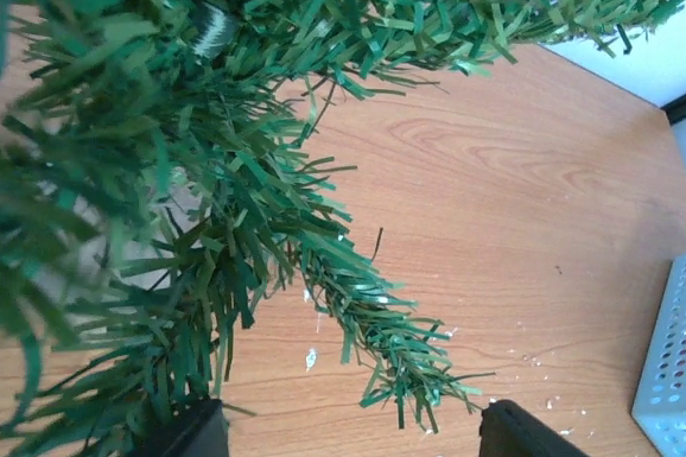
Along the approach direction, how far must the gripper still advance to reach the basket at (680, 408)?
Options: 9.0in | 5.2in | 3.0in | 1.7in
9.0in
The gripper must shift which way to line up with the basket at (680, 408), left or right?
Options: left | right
right
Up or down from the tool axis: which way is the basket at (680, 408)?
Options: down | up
down
